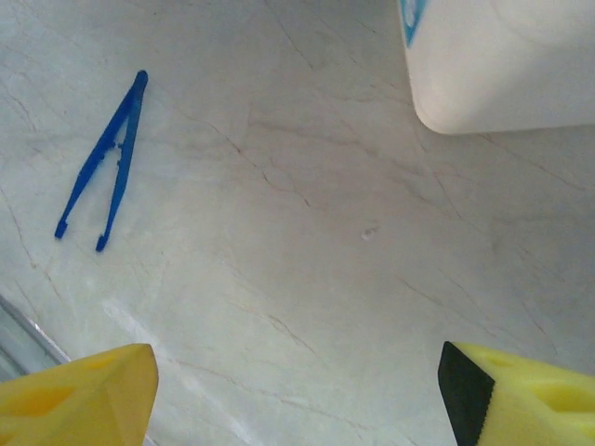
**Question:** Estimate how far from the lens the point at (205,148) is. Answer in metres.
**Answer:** approx. 0.213 m

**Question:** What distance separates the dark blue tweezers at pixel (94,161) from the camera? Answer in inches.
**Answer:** approx. 8.3 in

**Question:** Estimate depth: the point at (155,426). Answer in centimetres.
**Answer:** approx. 19.5 cm

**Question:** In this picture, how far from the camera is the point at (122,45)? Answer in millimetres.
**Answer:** approx. 221 mm

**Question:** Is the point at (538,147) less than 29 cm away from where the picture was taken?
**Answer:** yes

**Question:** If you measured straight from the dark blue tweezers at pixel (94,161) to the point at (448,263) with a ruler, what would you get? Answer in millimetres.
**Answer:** approx. 212 mm

